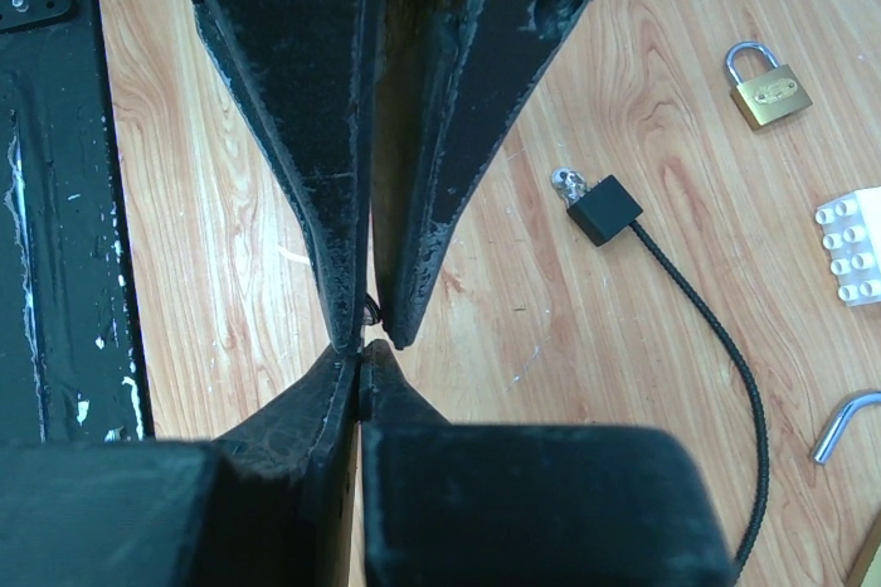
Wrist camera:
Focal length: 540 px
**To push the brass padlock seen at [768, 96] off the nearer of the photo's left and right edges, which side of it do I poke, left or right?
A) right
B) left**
B

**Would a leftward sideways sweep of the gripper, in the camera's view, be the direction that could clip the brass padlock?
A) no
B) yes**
A

